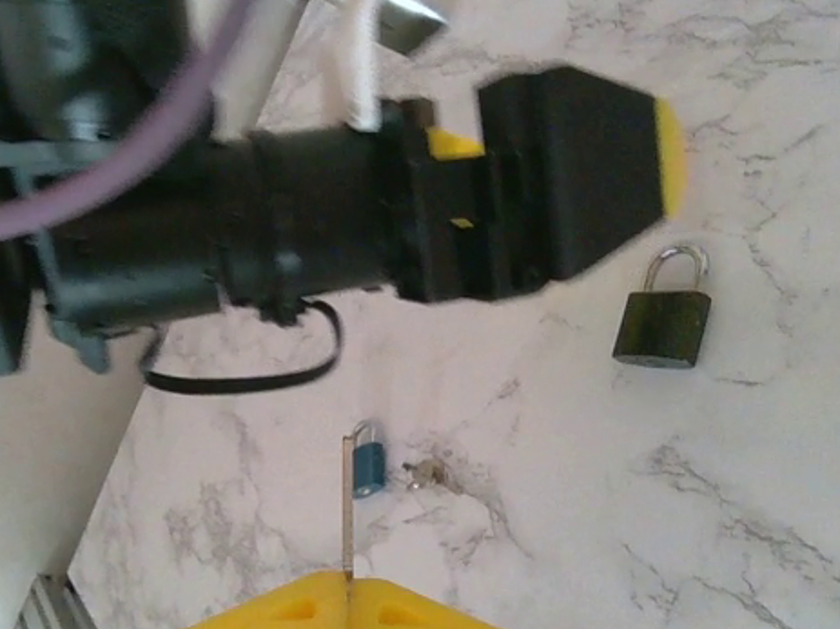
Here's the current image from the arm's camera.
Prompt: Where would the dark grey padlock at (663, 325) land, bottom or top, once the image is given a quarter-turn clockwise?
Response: bottom

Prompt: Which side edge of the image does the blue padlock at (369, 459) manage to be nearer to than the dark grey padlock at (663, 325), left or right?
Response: left

